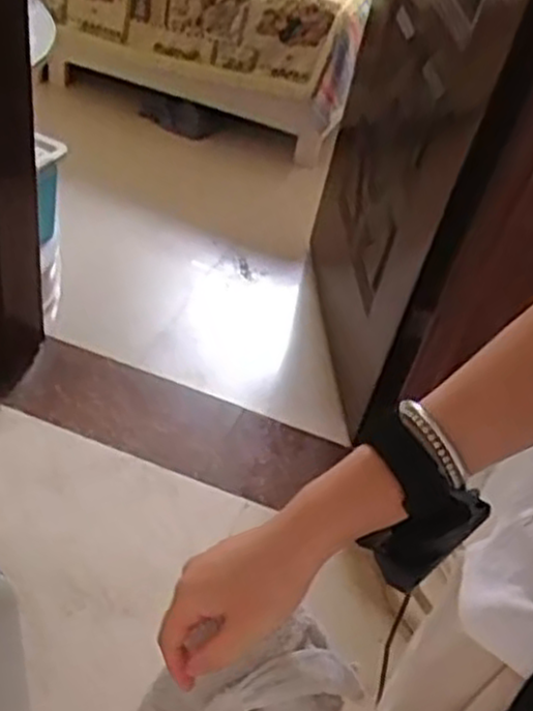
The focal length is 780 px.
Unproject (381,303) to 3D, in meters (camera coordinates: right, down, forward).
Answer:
(0.244, -0.095, 1.815)

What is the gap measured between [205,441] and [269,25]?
63.19 inches

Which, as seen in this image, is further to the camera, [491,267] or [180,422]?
[180,422]

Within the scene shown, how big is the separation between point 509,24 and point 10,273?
3.822ft

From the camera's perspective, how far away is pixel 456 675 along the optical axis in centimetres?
55.2

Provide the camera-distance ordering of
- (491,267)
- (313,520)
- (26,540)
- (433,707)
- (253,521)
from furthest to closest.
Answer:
(253,521) → (26,540) → (491,267) → (433,707) → (313,520)

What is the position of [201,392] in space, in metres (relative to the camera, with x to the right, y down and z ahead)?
(-0.167, 0.102, 1.961)

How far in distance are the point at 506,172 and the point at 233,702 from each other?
981mm

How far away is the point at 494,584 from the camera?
513mm

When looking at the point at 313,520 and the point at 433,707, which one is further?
the point at 433,707

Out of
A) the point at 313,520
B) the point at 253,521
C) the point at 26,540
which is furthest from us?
the point at 253,521

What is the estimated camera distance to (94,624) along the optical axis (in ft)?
4.49

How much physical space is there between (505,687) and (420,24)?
1.65 m

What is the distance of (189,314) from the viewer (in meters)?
2.12

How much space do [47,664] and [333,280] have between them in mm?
1427

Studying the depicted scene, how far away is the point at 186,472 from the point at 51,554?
38.4 centimetres

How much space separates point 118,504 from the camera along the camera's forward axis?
5.260 feet

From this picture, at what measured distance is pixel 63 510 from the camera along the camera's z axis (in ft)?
5.06

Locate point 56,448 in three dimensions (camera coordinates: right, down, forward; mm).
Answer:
(-463, 206, 1665)

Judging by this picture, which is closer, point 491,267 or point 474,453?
point 474,453

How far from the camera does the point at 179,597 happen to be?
43.9 cm

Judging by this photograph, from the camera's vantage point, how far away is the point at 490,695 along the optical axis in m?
0.52

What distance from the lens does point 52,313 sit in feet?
7.03
